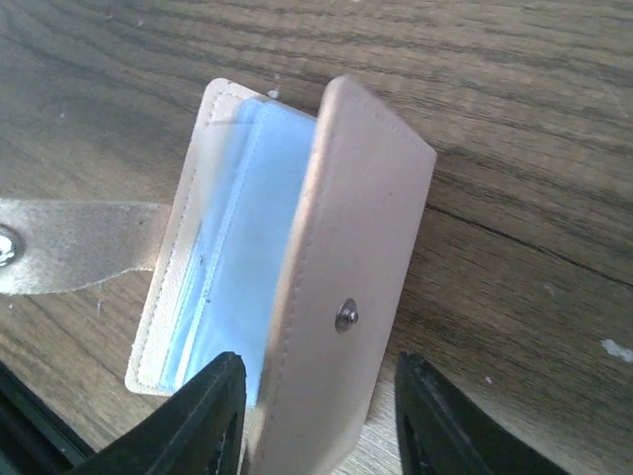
The end effector points straight at the card holder at [348, 185] after shifting 0.6 centimetres to the right and 4.4 centimetres up.
To be level with the card holder at [348, 185], the gripper must still advance 1.7 centimetres.
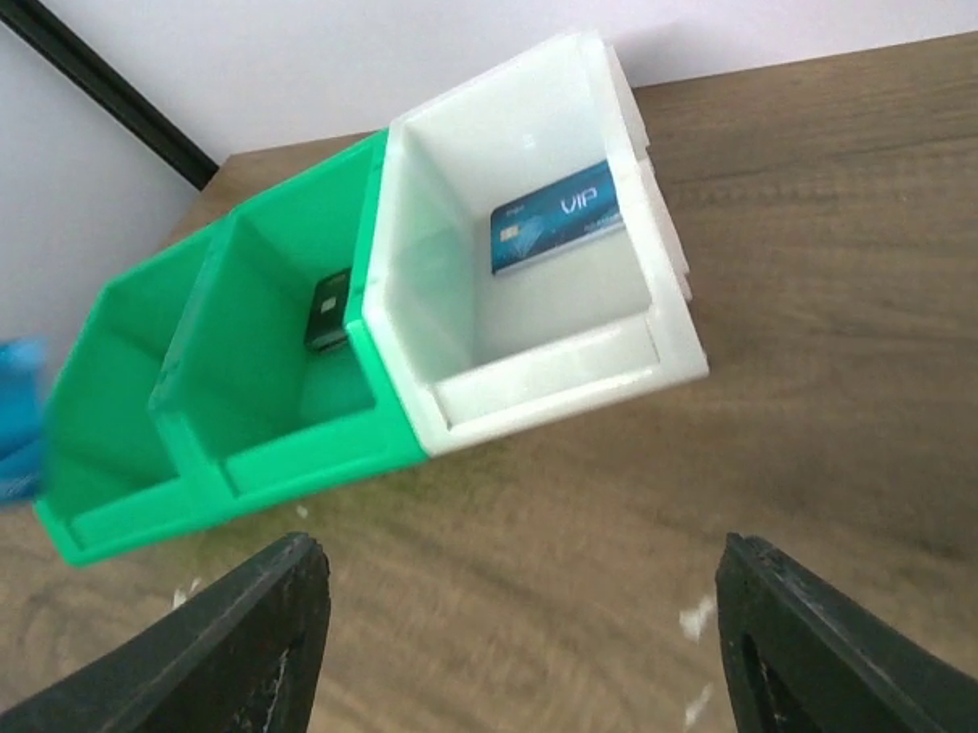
To be level with the blue VIP card at [568, 212], the gripper must still advance 27.2 centimetres.
